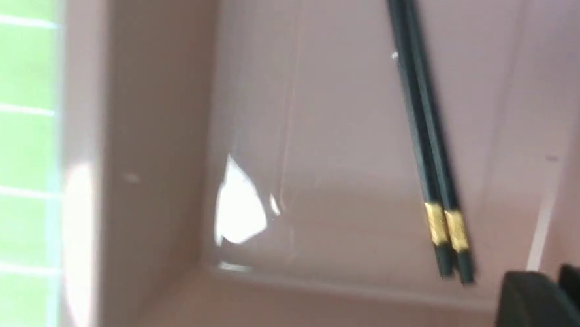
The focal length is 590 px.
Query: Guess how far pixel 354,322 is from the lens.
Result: 11.2 inches.
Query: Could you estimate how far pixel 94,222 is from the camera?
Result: 8.3 inches.
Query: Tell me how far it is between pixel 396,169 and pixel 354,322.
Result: 3.1 inches.
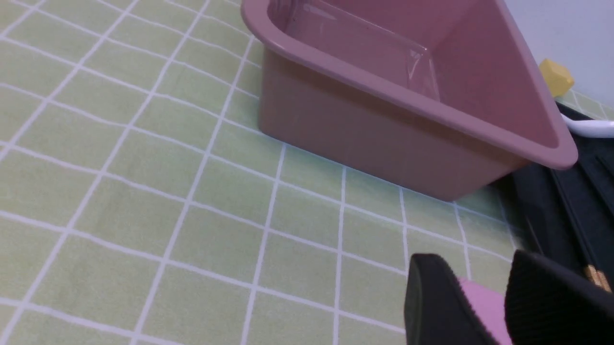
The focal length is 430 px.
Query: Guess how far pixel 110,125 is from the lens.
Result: 10.2 inches.
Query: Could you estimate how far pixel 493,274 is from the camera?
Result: 11.9 inches.
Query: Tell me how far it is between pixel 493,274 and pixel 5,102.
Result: 12.7 inches.
